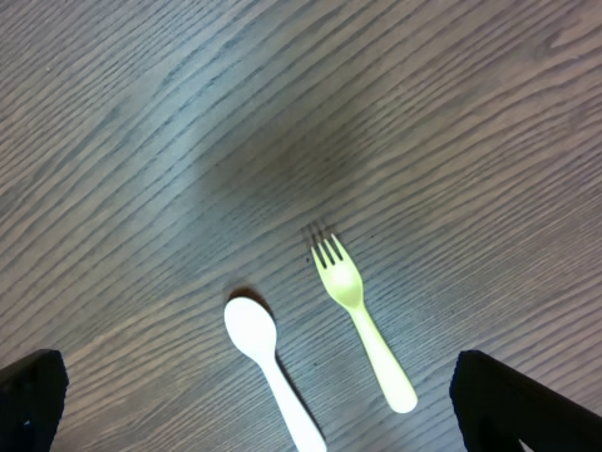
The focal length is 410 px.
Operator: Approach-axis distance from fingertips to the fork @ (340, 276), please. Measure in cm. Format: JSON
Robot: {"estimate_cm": 16.9}
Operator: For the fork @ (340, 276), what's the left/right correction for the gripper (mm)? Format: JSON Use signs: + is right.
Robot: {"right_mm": 60}
